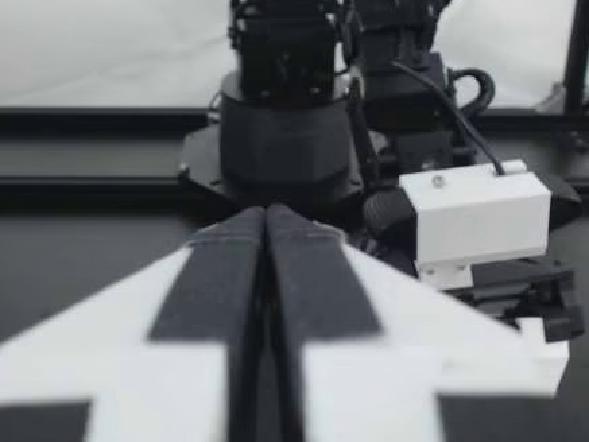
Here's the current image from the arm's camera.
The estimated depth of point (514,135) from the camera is 92.7 centimeters.
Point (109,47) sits 101.5 centimeters from the camera.
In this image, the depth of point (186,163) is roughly 80.0 centimeters.
